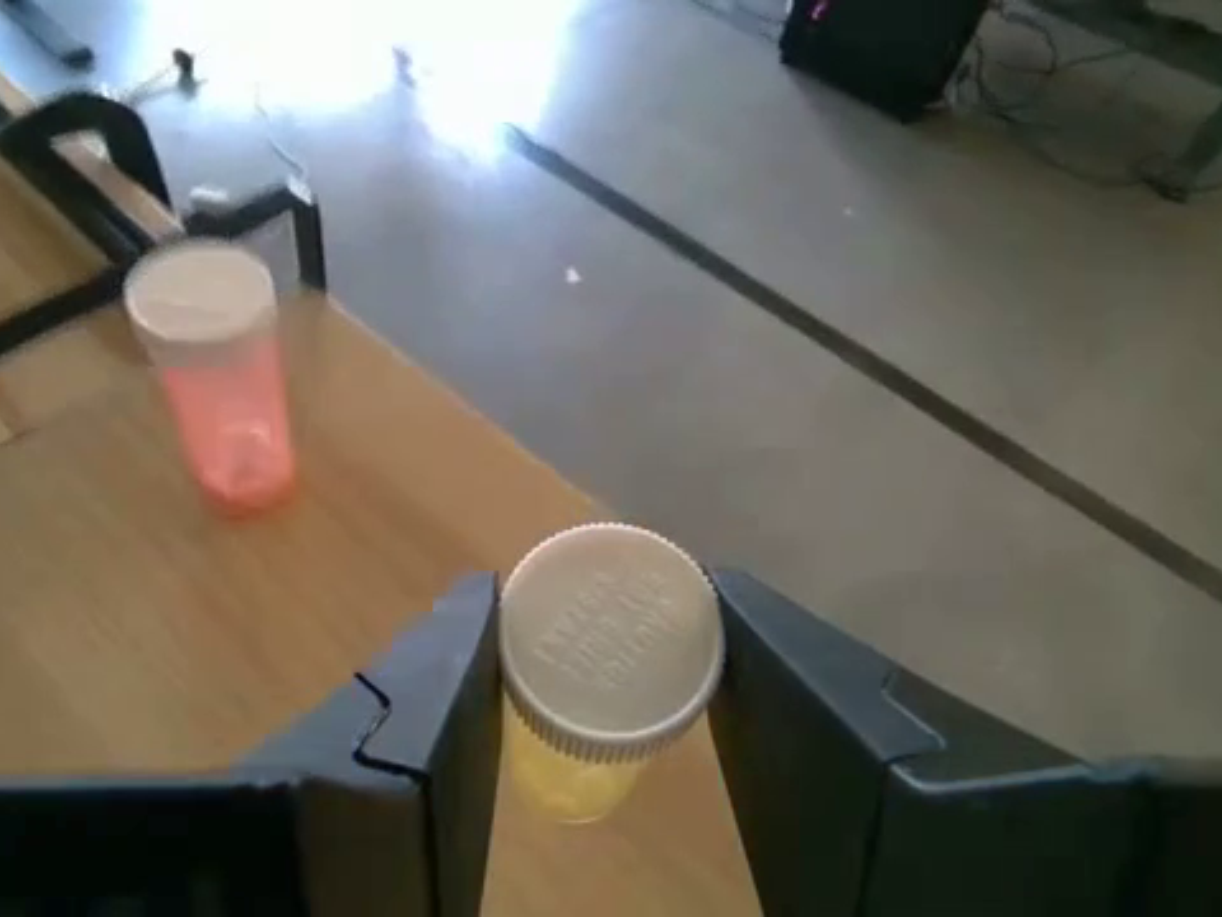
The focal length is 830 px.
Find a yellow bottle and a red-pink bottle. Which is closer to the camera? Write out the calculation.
Yellow bottle: at (612, 625), depth ≈ 9.2 cm
Red-pink bottle: at (199, 296), depth ≈ 15.3 cm
Comparison: 9.2 < 15.3
Closer to the camera: yellow bottle
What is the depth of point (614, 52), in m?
2.389
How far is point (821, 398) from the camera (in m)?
1.636
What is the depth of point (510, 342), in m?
1.636
